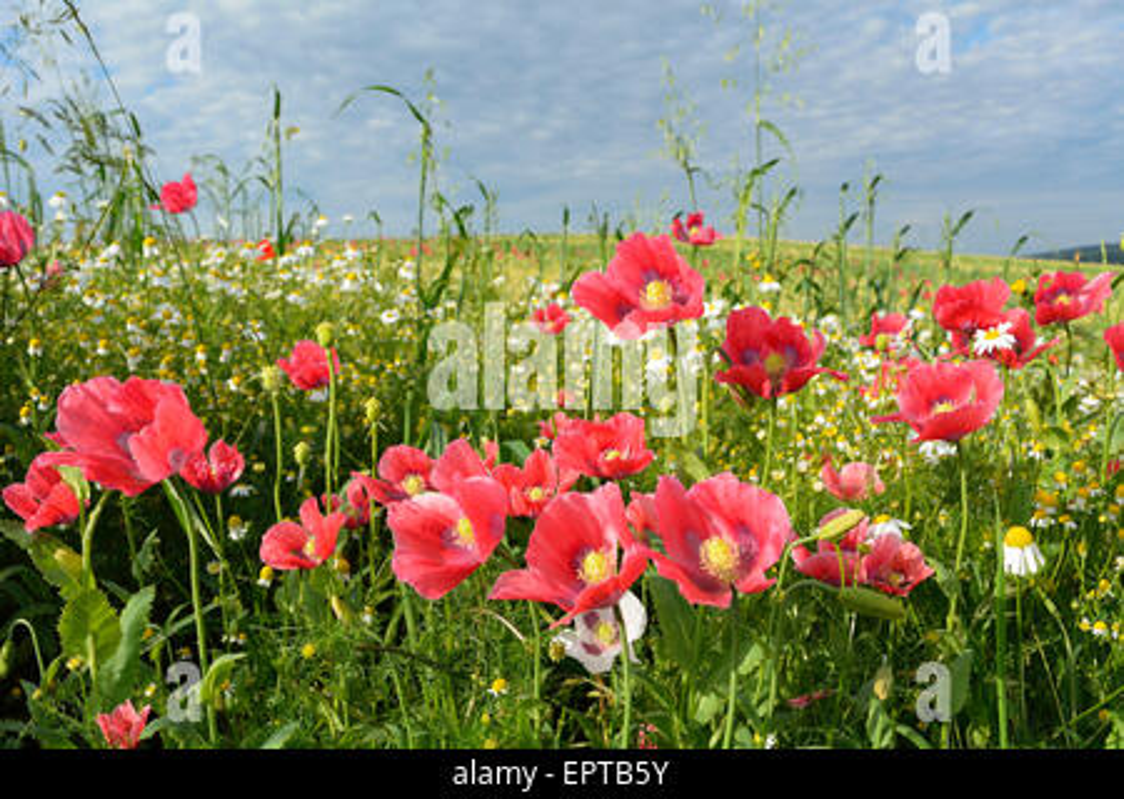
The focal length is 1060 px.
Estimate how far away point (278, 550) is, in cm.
75.8
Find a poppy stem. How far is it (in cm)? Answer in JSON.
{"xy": [733, 677], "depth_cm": 57.8}
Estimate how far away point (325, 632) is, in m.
0.827
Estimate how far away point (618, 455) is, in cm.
71.3
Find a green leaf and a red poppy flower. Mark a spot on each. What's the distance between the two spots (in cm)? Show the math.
Green leaf: at (126, 650), depth ~ 71.7 cm
Red poppy flower: at (126, 433), depth ~ 68.4 cm
Gap in the image plane ~ 14.8 cm
Depth gap = 71.7 - 68.4 = 3.3 cm
Distance = sqrt(gap in the image plane**2 + depth gap**2) = sqrt(14.8**2 + 3.3**2) = 15.2 cm
